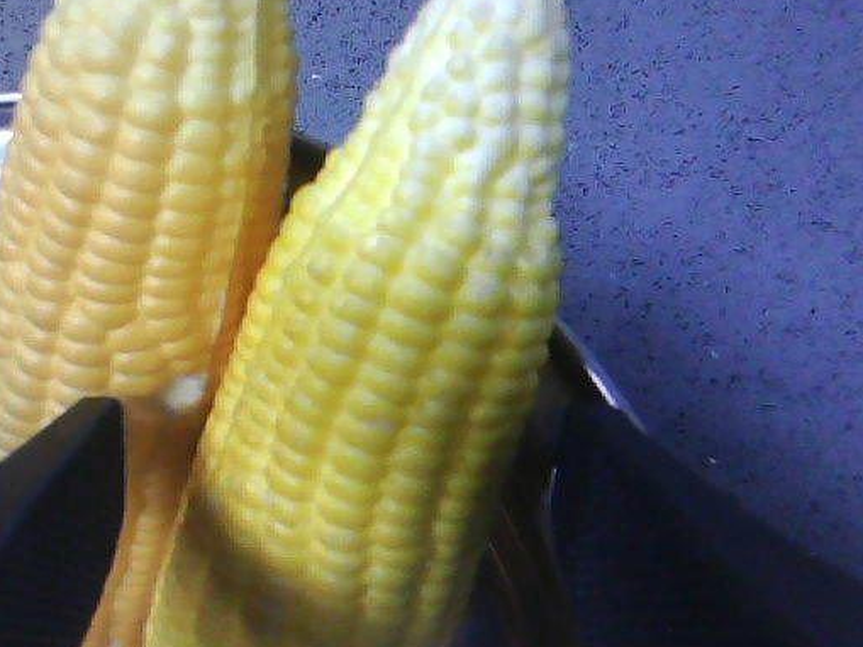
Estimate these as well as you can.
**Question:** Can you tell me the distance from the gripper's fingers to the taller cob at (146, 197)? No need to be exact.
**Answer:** 0.05 meters

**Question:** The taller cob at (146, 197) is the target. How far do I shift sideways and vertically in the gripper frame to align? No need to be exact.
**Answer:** left by 0.03 meters / up by 0.04 meters

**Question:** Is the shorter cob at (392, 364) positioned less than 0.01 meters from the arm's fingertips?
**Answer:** no

